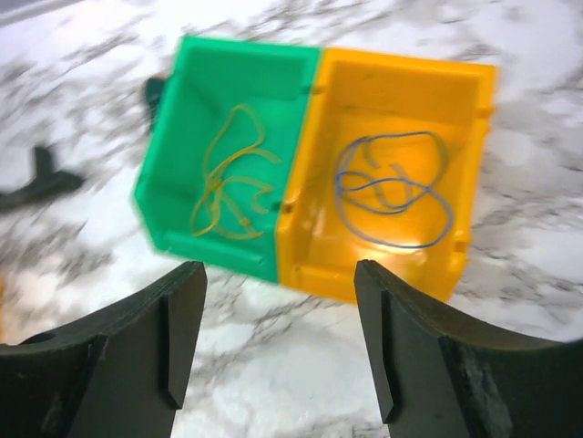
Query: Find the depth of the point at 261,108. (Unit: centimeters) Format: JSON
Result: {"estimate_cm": 34.6}
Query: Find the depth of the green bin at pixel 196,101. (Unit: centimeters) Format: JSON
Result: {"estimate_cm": 32.1}
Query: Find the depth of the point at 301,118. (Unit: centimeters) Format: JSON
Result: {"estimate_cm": 25.6}
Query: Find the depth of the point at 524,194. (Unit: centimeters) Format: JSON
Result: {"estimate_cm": 28.6}
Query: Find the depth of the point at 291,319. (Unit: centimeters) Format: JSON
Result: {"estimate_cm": 31.3}
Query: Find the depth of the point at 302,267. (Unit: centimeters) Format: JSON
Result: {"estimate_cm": 27.1}
